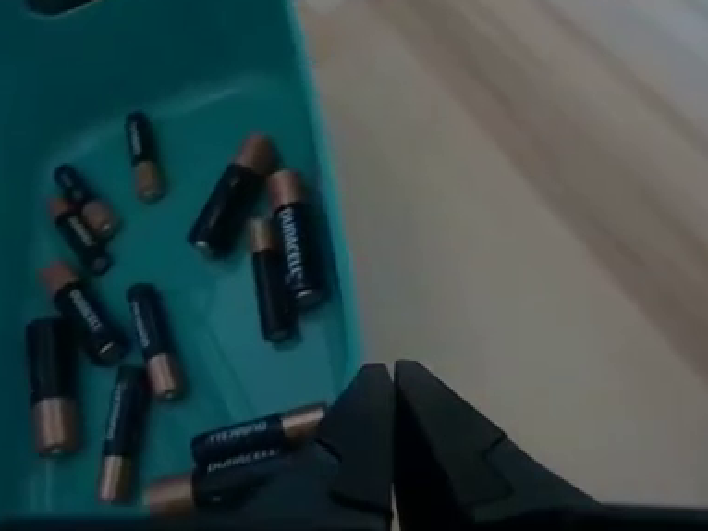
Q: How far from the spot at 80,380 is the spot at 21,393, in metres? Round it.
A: 0.02 metres
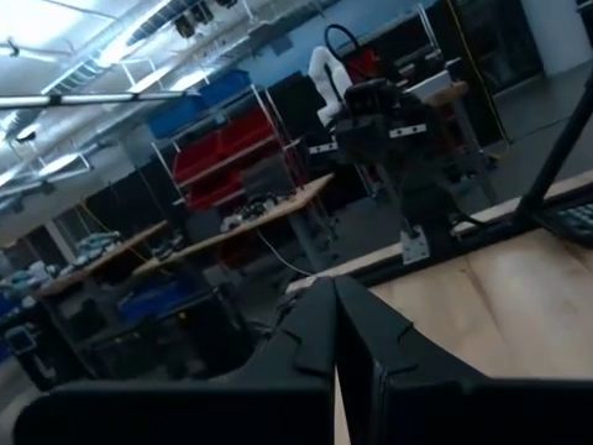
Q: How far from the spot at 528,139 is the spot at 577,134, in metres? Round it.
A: 3.81 metres
